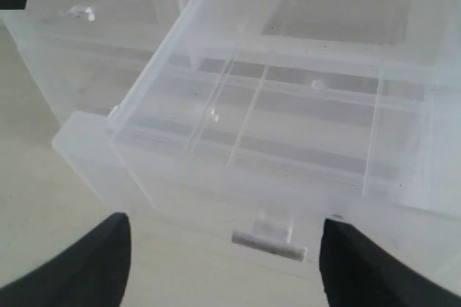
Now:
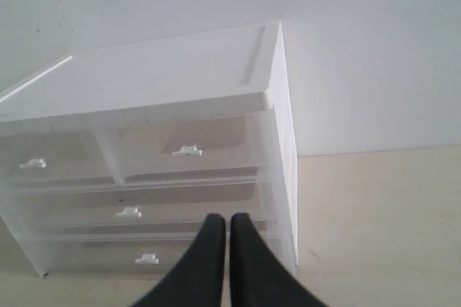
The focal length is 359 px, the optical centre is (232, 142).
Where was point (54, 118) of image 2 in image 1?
out of view
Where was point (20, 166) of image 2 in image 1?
[60, 13]
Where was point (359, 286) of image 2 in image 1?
out of view
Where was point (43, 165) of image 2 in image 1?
[90, 18]
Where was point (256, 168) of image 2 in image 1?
[423, 88]
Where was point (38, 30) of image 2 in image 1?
out of view
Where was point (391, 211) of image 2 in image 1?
out of view
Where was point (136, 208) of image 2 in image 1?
[211, 107]
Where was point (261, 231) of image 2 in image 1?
[385, 179]
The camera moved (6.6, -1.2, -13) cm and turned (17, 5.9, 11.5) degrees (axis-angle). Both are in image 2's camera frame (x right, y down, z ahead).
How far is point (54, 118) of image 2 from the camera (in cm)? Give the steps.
Match in image 1: out of view, so can't triangulate
Depth ≈ 35.9 cm
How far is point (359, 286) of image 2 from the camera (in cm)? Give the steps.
Match in image 1: out of view, so can't triangulate
Depth ≈ 39.4 cm
